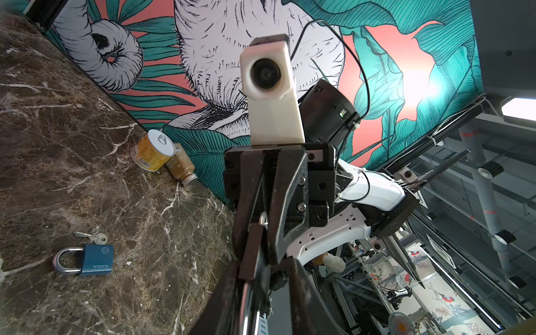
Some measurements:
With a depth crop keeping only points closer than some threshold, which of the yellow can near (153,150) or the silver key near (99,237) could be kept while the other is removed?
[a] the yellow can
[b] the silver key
b

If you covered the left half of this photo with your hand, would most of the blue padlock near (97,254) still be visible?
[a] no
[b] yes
a

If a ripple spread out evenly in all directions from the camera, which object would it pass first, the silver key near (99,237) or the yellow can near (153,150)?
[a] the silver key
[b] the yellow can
a

